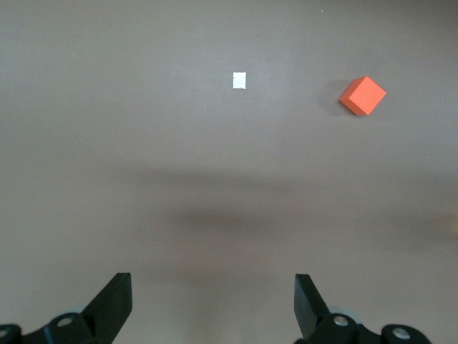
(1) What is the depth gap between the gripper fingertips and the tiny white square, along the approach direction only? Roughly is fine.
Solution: Approximately 38 centimetres
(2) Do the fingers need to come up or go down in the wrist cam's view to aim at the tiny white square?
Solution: Up
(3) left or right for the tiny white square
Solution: Right
